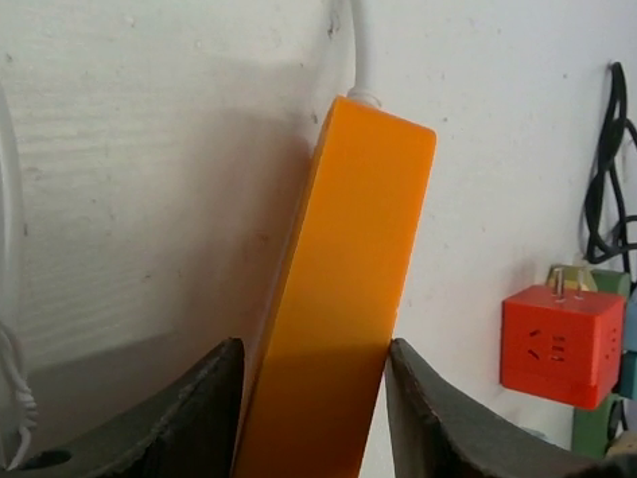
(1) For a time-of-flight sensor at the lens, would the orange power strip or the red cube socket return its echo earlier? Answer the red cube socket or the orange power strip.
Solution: The orange power strip.
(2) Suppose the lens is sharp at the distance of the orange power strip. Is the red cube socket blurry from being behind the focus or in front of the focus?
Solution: Behind the focus.
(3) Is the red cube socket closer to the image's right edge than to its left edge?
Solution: Yes.
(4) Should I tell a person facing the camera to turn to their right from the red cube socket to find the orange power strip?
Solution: Yes.
